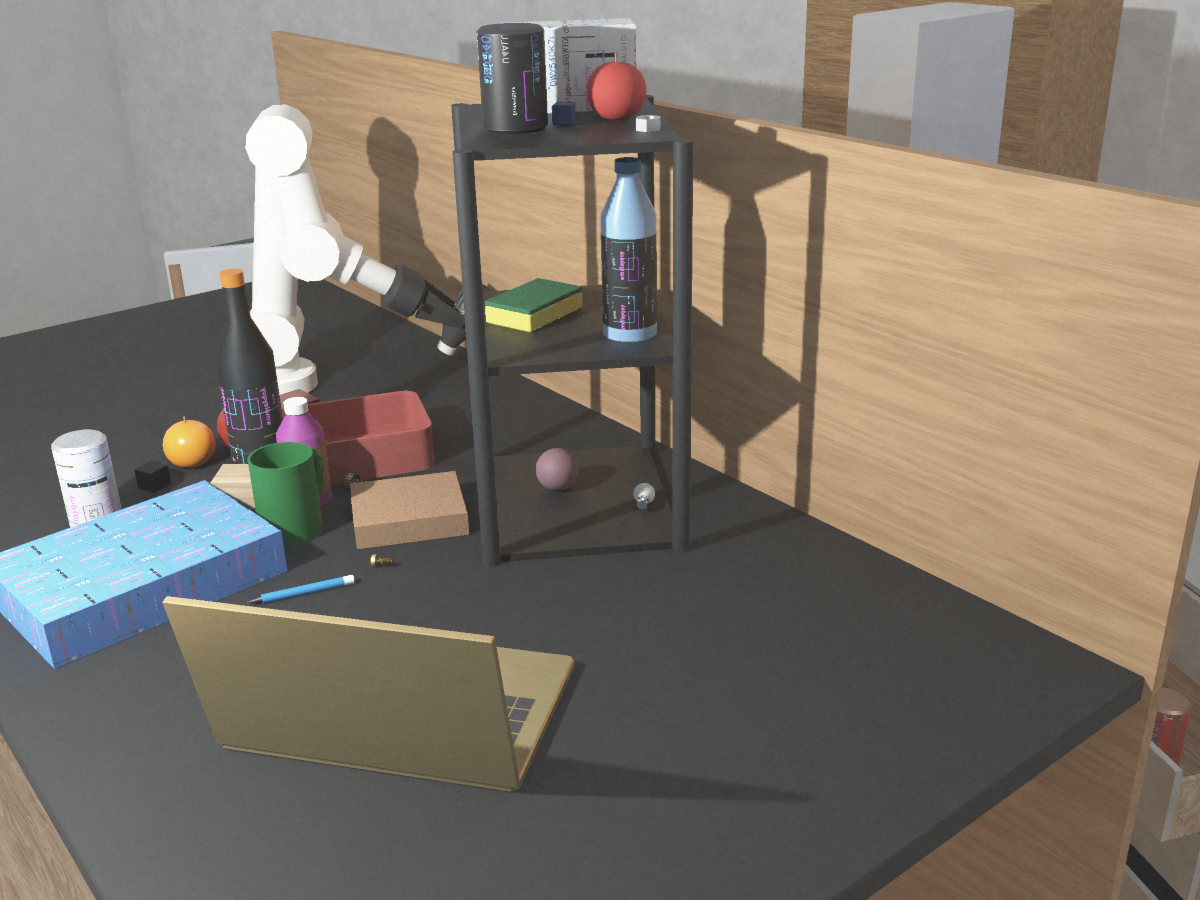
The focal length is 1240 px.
What's the camera depth reading for the ball at (557,469)?
roughly 1.63 m
please estimate depth for the nut at (648,123)
roughly 1.37 m
Which is closer to where the photo was taken from, point (434,317) or point (171,543)?
point (171,543)
I want to know how far the box at (134,570) is from the camera.
roughly 1.41 m
Which is nearer in depth, point (279,493) or point (217,454)?
point (279,493)
Find the real distance, not the image one, between the nut at (648,123) and the box at (134,570).
roughly 0.76 m
Can you tell if point (597,342) is closer to the camera than point (236,670)?
no
